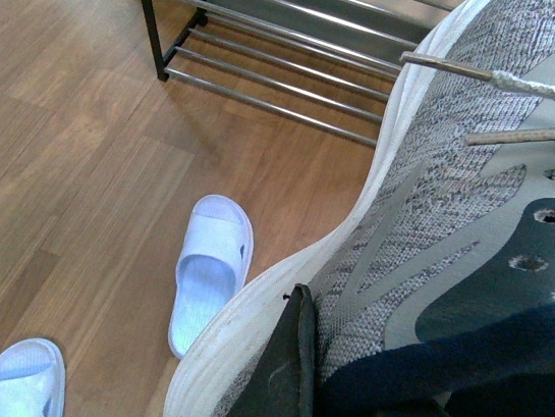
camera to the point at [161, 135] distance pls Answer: 695 millimeters
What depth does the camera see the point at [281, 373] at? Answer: 66 millimeters
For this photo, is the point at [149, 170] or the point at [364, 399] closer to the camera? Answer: the point at [364, 399]
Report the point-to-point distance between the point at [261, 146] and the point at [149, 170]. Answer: 190 millimeters
